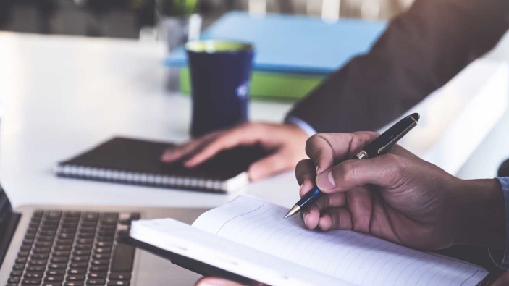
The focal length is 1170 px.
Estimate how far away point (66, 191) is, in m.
1.021
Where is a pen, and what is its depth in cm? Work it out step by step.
Pixel: (366, 153)
Edges: (284, 217), (418, 114)
Apparent size = sqrt((418 - 284)**2 + (217 - 114)**2) = 169 px
True size ~ 11.8 cm
Distance from the camera = focal length * true size / apparent size = 1170 * 11.8 / 169 = 81.7 cm
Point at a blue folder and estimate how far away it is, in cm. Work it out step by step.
Pixel: (293, 42)
Edges: (171, 53), (373, 42)
Apparent size = sqrt((373 - 171)**2 + (53 - 42)**2) = 202 px
True size ~ 26.6 cm
Distance from the camera = focal length * true size / apparent size = 1170 * 26.6 / 202 = 154.1 cm
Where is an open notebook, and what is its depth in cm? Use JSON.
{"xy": [321, 266], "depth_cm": 72.4}
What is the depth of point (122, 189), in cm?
103.1
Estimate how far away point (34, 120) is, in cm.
125.7
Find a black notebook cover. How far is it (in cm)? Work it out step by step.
Pixel: (158, 171)
Edges: (59, 163), (262, 157)
Apparent size = sqrt((262 - 59)**2 + (163 - 157)**2) = 203 px
True size ~ 18.3 cm
Distance from the camera = focal length * true size / apparent size = 1170 * 18.3 / 203 = 105.5 cm
